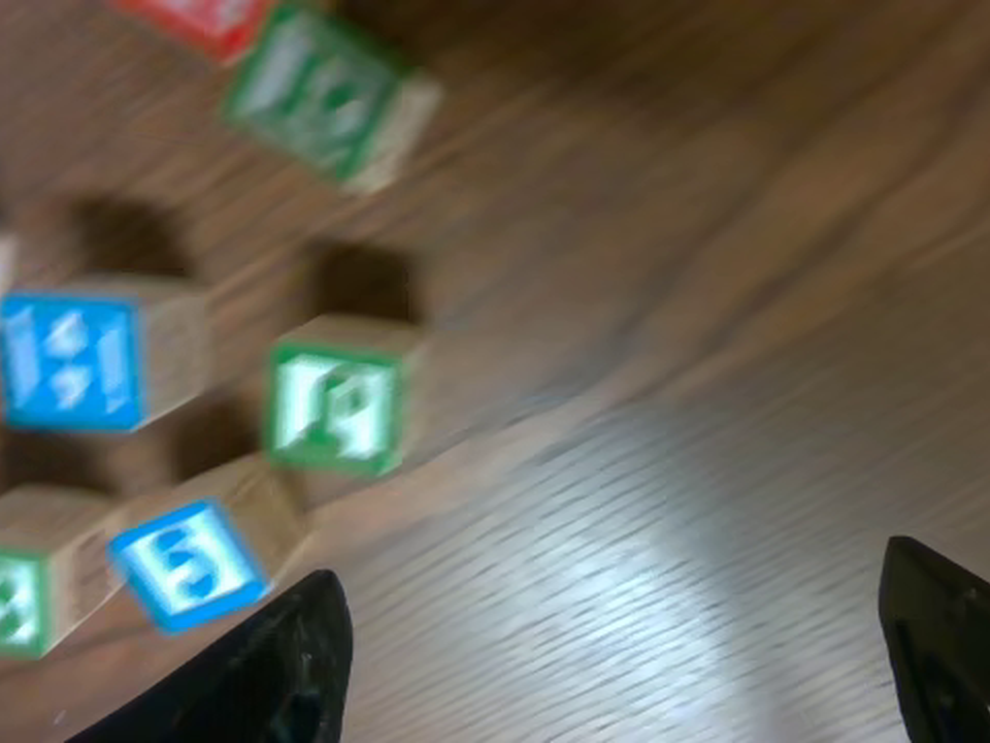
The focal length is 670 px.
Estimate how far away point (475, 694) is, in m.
0.215
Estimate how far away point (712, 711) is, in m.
0.219
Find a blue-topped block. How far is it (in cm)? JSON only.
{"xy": [184, 560], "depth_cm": 16.5}
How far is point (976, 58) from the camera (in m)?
0.169
